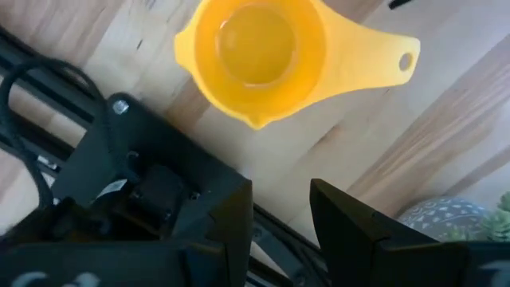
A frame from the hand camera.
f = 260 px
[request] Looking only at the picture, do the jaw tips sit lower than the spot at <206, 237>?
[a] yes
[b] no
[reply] [b] no
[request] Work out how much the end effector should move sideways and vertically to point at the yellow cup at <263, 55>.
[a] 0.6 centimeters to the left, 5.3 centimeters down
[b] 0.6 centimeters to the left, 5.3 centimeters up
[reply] [b] 0.6 centimeters to the left, 5.3 centimeters up
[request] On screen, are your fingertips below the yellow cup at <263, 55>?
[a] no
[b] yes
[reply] [b] yes
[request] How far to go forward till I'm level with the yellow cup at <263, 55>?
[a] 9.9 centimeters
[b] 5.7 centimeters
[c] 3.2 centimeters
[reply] [a] 9.9 centimeters
